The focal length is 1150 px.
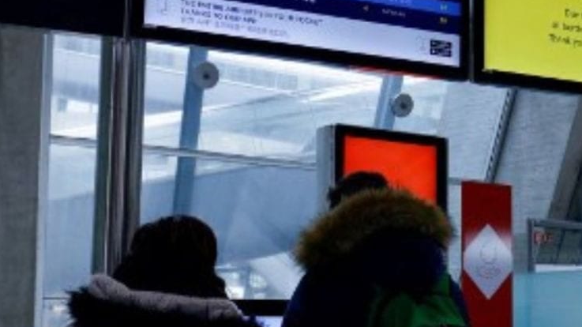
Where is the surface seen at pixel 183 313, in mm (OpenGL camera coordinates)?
(-231, -322, -2472)

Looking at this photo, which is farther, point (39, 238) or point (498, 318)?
point (39, 238)

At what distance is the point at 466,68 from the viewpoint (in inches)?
165

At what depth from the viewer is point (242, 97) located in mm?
9865

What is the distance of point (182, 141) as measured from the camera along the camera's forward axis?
9.62 m

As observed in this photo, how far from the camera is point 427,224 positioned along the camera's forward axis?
104 inches

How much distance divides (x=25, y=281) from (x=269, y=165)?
3.34m

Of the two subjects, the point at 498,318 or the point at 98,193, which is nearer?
the point at 98,193

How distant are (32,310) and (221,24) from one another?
13.2ft

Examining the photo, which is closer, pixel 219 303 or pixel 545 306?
pixel 219 303

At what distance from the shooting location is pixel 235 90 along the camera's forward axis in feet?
32.2

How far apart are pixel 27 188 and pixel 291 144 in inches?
138

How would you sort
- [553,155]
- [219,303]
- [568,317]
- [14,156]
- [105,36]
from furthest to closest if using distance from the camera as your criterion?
[553,155], [568,317], [14,156], [105,36], [219,303]

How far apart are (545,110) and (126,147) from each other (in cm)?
871

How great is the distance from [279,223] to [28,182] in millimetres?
3397

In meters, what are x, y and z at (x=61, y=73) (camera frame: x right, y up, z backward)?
(-1.79, 0.70, -8.95)

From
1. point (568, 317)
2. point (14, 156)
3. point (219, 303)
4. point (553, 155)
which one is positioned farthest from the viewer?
point (553, 155)

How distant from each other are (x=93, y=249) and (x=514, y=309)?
710 cm

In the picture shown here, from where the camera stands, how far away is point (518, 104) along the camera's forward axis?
11.7 metres

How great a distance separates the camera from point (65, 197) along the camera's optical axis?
894 centimetres

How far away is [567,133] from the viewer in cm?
1119

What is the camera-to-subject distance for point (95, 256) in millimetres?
3411

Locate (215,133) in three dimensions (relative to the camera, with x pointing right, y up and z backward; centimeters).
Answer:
(-65, 25, -976)
